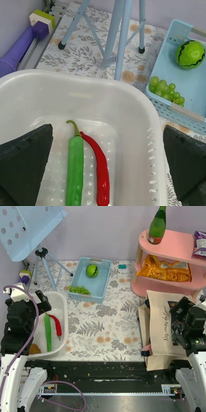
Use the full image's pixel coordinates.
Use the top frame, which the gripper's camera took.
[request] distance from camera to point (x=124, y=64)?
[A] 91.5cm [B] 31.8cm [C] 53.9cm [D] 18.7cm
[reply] C
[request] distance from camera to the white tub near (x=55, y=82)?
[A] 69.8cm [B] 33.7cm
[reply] B
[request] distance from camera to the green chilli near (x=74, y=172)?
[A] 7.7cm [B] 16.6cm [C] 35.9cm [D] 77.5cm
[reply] C
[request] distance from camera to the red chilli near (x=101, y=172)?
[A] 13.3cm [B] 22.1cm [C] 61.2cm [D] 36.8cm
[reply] D
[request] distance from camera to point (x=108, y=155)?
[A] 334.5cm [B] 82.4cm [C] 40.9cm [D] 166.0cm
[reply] C
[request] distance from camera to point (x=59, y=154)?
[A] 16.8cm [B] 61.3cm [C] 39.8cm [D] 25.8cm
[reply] C
